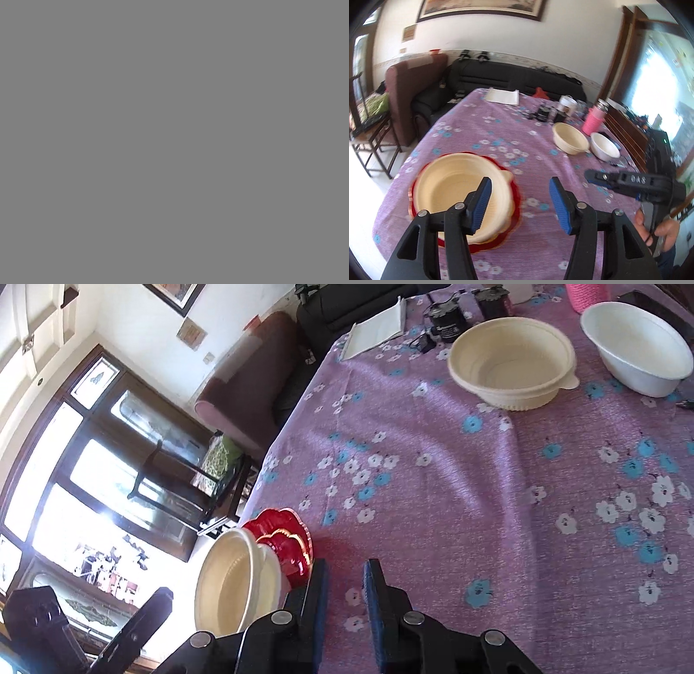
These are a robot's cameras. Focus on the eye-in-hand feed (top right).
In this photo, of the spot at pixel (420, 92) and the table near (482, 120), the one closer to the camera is the table near (482, 120).
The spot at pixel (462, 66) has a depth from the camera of 128.5 centimetres.
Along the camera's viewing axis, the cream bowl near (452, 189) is 19.4 centimetres out.
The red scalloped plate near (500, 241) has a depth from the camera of 15.4 centimetres.
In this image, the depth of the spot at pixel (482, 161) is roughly 20.8 centimetres.
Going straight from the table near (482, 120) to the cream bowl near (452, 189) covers 31.5 centimetres.
